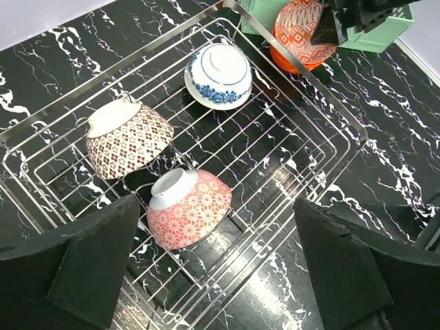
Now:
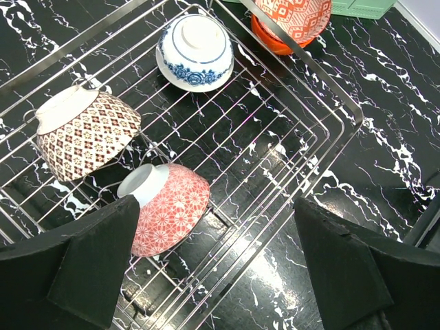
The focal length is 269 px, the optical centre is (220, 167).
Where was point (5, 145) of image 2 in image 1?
[49, 149]
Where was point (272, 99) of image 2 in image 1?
[285, 119]
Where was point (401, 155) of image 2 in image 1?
[403, 175]
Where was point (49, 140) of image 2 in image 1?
[100, 142]
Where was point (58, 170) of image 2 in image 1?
[103, 169]
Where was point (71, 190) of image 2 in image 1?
[104, 191]
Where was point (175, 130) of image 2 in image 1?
[198, 143]
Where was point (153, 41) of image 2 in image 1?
[182, 65]
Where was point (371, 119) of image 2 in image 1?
[374, 141]
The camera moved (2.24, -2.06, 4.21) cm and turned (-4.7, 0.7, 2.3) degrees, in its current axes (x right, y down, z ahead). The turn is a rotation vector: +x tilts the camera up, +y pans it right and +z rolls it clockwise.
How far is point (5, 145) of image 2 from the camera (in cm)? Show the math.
In image 1: (49, 149)
Lens distortion: small
Corrected for the turn = (49, 149) rotated by (4.7, -0.7, -2.3) degrees = (42, 134)
Disparity in x = 42 - 5 = 37 px
Pixels from centre = 42 - 220 = -178 px
Depth = (focal length × move right - pixels from centre × move ahead) / disparity = (269 × 2.24 - (-178) × 4.21) / 37 = (602.56 - (-749.38)) / 37 = 1351.94 / 37 = 36.5 cm
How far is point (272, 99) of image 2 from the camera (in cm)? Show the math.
In image 1: (285, 119)
Lens distortion: small
Corrected for the turn = (285, 119) rotated by (4.7, -0.7, -2.3) degrees = (280, 93)
Disparity in x = 280 - 272 = 8 px, too small to triangulate
Depth by eye ≈ 45.2 cm
